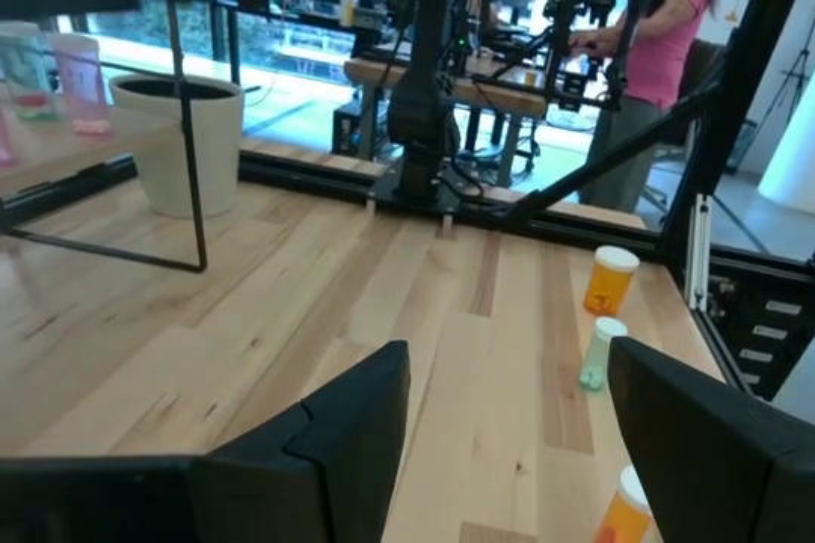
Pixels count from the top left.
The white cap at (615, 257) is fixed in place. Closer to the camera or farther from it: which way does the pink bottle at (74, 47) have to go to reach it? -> farther
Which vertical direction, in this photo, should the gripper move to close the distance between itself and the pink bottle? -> up
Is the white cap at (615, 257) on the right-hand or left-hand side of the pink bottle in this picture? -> right
